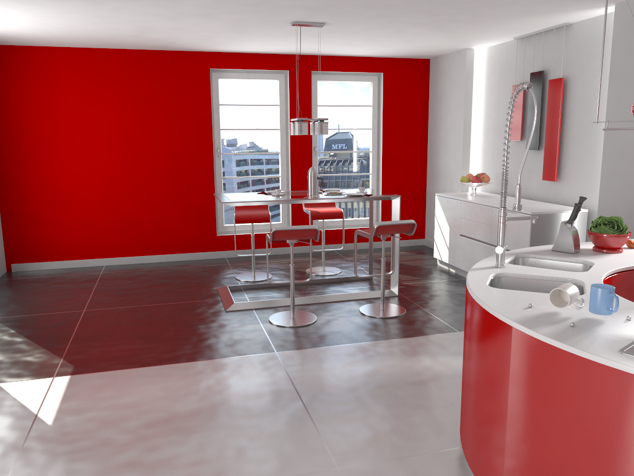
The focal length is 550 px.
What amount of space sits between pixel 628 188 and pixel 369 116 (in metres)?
3.83

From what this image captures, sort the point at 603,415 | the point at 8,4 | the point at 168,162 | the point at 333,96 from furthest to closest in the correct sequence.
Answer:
1. the point at 333,96
2. the point at 168,162
3. the point at 8,4
4. the point at 603,415

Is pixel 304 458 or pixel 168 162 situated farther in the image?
pixel 168 162

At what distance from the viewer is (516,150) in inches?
242

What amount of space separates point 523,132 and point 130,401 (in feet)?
15.9

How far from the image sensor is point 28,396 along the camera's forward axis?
3.37 metres

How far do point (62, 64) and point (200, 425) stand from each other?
16.6 feet

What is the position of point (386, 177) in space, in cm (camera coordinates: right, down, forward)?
(96, -84, 767)

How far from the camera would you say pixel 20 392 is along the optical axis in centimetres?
343

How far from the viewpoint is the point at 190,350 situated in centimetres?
409

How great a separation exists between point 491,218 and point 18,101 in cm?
542

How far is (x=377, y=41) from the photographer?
6155mm

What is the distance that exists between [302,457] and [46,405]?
1.64m

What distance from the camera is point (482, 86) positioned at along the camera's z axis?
22.1ft

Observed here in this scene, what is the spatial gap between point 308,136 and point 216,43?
1.72 meters

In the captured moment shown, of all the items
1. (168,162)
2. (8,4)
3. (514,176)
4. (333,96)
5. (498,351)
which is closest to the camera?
(498,351)

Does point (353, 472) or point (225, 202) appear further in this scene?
point (225, 202)

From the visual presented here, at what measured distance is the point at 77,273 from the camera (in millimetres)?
6485

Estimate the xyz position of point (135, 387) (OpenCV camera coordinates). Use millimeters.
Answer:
(-1155, 947, 3491)

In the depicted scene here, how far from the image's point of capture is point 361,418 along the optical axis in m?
3.08

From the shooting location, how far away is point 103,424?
3.03 m

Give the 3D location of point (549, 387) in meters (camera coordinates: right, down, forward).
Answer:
(0.79, 0.51, 1.86)

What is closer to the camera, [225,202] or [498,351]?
[498,351]
